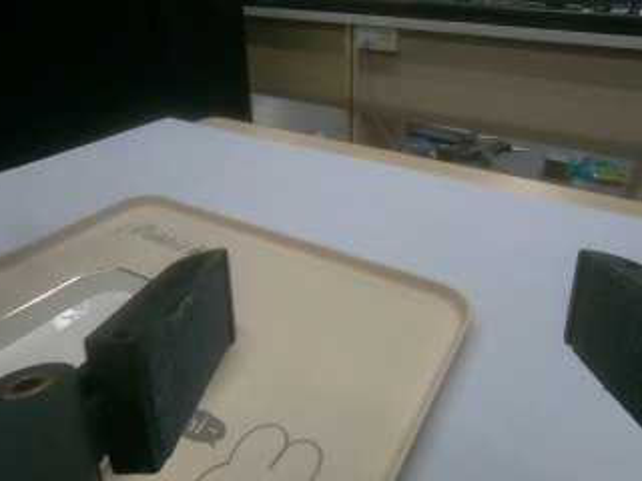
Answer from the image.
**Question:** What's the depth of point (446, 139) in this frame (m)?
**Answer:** Seen from the camera, point (446, 139) lies at a depth of 2.341 m.

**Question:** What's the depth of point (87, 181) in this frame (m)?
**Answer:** Seen from the camera, point (87, 181) lies at a depth of 0.547 m.

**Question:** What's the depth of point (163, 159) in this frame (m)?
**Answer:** Seen from the camera, point (163, 159) lies at a depth of 0.598 m.

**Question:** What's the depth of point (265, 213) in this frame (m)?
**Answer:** Seen from the camera, point (265, 213) lies at a depth of 0.468 m.

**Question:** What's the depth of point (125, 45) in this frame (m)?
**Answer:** Seen from the camera, point (125, 45) lies at a depth of 0.807 m.

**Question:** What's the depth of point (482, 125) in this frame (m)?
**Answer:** Seen from the camera, point (482, 125) lies at a depth of 1.599 m.

